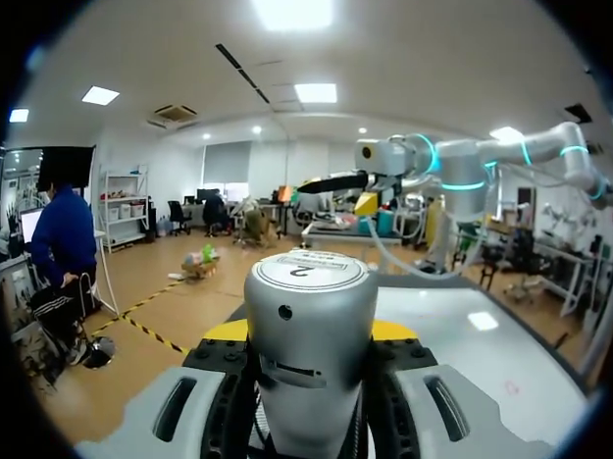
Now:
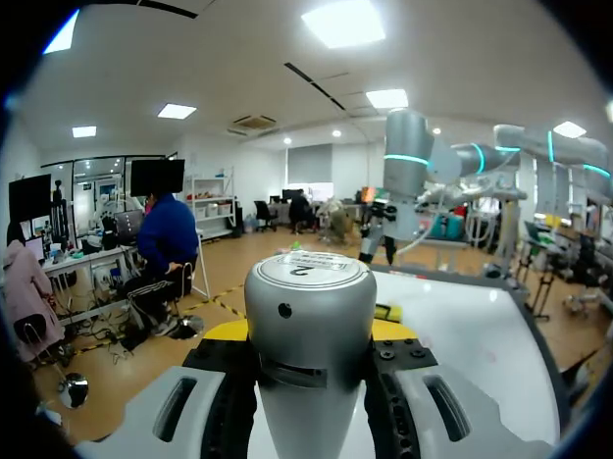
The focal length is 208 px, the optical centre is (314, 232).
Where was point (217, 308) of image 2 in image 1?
[128, 326]
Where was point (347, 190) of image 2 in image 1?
[263, 190]
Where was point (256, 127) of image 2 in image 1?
[176, 118]
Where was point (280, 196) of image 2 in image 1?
[194, 196]
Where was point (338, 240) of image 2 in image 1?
[254, 242]
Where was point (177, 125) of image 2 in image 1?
[98, 112]
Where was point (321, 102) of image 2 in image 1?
[246, 93]
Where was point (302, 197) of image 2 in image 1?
[217, 197]
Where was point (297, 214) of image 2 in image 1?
[211, 215]
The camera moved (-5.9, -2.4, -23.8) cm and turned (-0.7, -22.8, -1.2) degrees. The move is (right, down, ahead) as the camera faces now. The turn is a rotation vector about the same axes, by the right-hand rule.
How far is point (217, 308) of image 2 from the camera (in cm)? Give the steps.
In image 1: (128, 326)
Lens distortion: too large to triangulate
Depth: about 177.9 cm
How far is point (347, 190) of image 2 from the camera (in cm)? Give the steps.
In image 1: (263, 190)
Lens distortion: small
With the camera's turn undone = (263, 190) rotated by (0.7, 22.8, 1.2) degrees = (348, 188)
Shift in y = 188 - 190 = -2 px, too small to triangulate
Depth: about 531.3 cm
